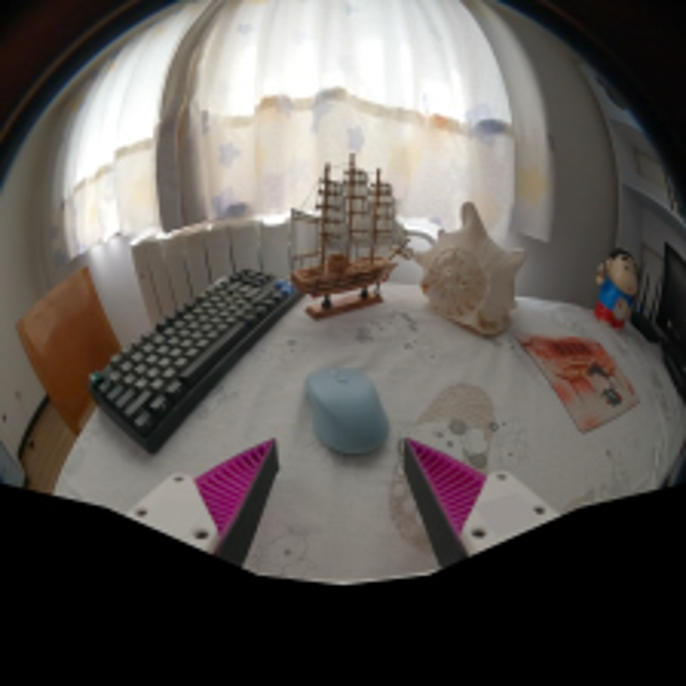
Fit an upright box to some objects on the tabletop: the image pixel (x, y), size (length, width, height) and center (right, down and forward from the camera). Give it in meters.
- blue computer mouse: [347, 411]; [0.079, 0.055, 0.035]; [0.001, 0.058, 0.225] m

